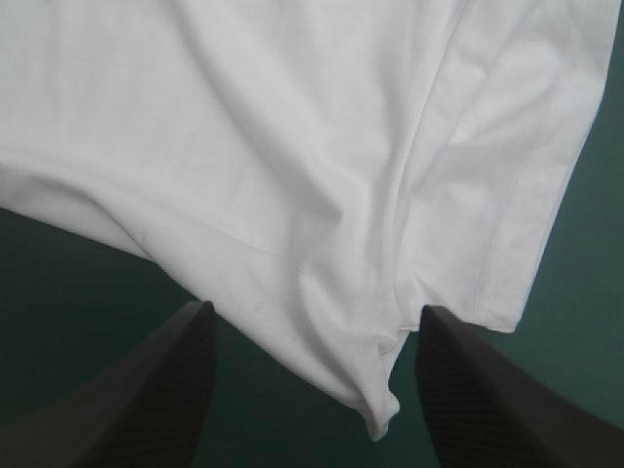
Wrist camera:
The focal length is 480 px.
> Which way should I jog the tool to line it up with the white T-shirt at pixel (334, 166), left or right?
right
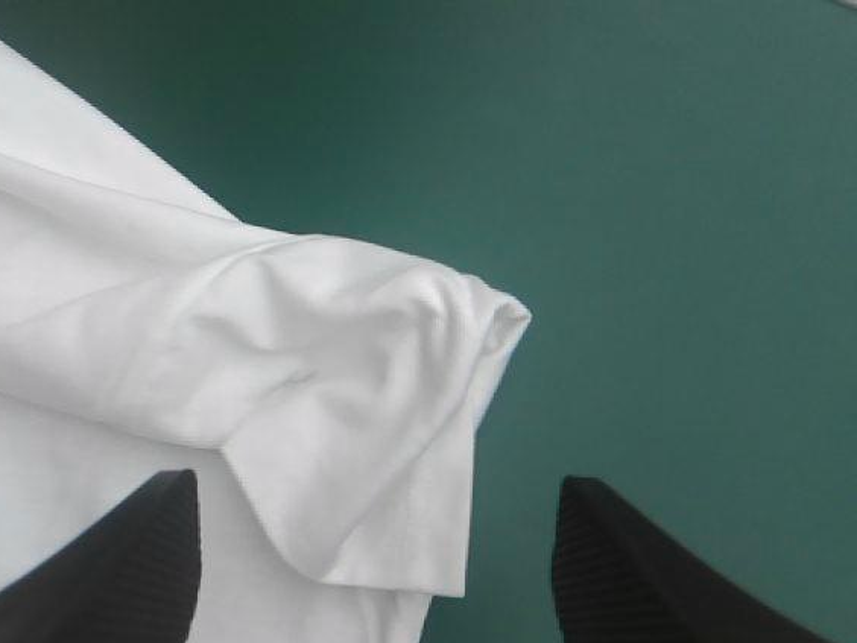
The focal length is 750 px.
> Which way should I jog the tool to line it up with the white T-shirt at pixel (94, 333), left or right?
left
